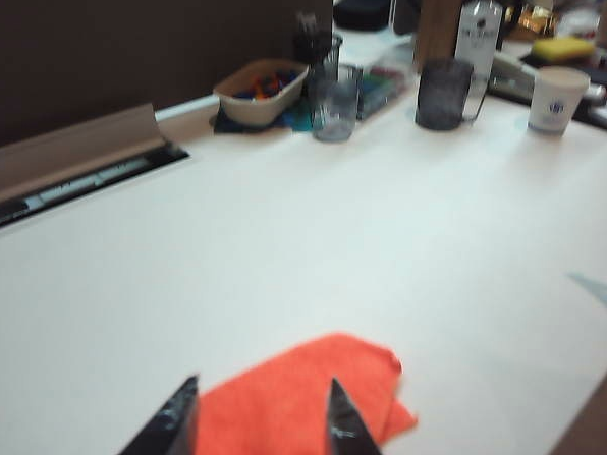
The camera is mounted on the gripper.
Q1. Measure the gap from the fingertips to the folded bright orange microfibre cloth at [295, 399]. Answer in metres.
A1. Estimated at 0.277 m.

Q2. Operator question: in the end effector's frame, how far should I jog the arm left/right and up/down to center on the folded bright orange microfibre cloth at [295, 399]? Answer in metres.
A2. Go 0.001 m left and 0.215 m down.

